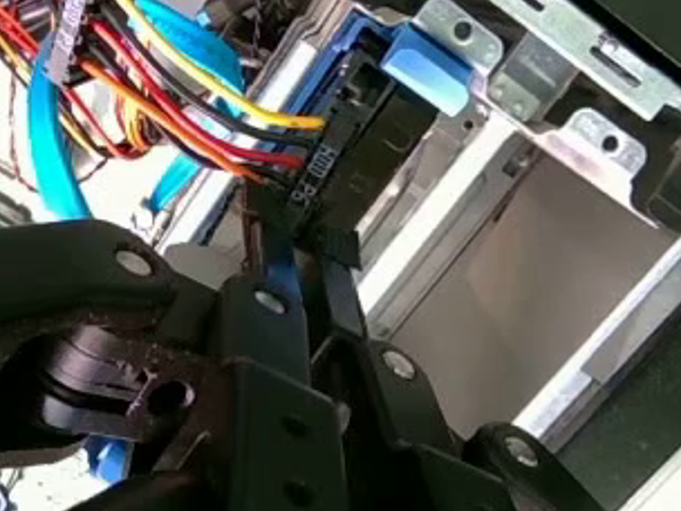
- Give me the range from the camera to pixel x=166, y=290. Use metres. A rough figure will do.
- 0.11 metres or so.
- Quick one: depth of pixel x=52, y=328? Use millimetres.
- It's roughly 97 millimetres from the lens.
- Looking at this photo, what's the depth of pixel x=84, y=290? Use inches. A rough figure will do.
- 4 inches or so.
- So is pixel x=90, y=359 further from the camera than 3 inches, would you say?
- Yes
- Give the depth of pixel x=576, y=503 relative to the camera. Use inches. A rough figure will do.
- 5 inches from the camera.
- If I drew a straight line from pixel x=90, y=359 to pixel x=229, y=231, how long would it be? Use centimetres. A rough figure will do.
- They're about 8 centimetres apart.
